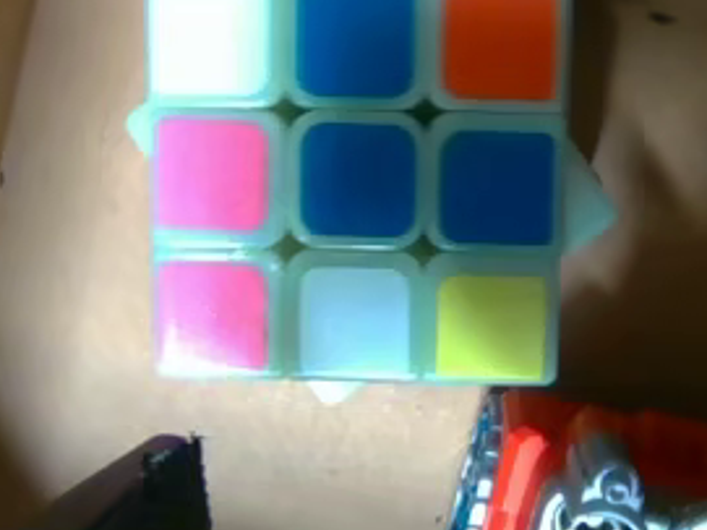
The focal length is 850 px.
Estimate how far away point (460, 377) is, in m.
0.117
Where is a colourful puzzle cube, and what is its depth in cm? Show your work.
Location: (358, 87)
Edge pixels: (153, 172), (559, 178)
Apparent span = sqrt((559 - 153)**2 + (178 - 172)**2) = 406 px
Real span ~ 5.6 cm
Distance = focal length * real span / apparent span = 850 * 5.6 / 406 = 11.7 cm
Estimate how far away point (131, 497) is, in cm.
7.6
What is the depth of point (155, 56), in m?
0.114
